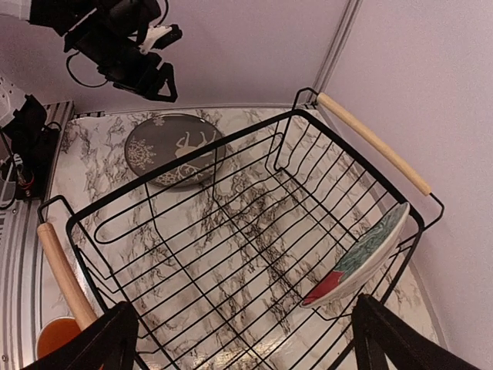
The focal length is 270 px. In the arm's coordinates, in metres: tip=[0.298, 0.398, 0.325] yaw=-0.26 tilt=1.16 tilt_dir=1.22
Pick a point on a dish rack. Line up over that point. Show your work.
Dish rack: at (216, 261)
Where the gripper would land: (198, 352)
Gap right in the image ≈ 0.022 m
Gap up in the image ≈ 0.152 m
Image right, in the arm's axes = (cos(yaw), sin(yaw)) = (cos(-0.26), sin(-0.26)) = (0.966, -0.257)
Image up, in the arm's axes = (-sin(yaw), cos(yaw)) = (0.257, 0.966)
Move = gap right · image right + gap up · image up = 0.022 · (0.966, -0.257) + 0.152 · (0.257, 0.966) = (0.060, 0.141) m
New position = tip + move = (0.298, 0.398) + (0.060, 0.141) = (0.358, 0.539) m
Distance to move = √(0.060² + 0.141²) = 0.153 m
Lined up before the move (within 0.02 m)? 0.153 ≥ 0.02, so no
